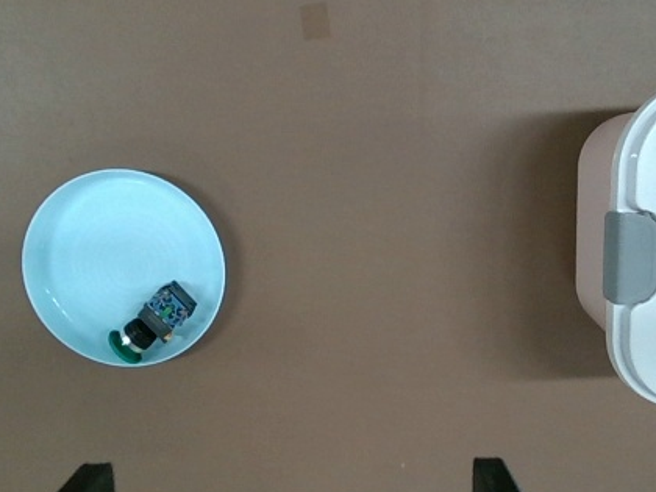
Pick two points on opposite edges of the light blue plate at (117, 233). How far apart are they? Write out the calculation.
Actual size ≈ 18.4 cm
Opposite edges: (22, 267), (224, 267)
Size in pixels = 224 - 22 = 202 px
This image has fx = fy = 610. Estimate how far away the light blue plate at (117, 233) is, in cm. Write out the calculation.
Distance = focal length · actual size / size in pixels = 610 · 18.4 / 202 = 55.6 cm
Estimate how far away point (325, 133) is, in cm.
54.4
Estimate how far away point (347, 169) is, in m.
0.551
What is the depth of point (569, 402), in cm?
59.3
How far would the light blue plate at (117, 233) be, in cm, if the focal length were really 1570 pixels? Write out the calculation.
Distance = focal length · actual size / size in pixels = 1570 · 18.4 / 202 = 143.0 cm
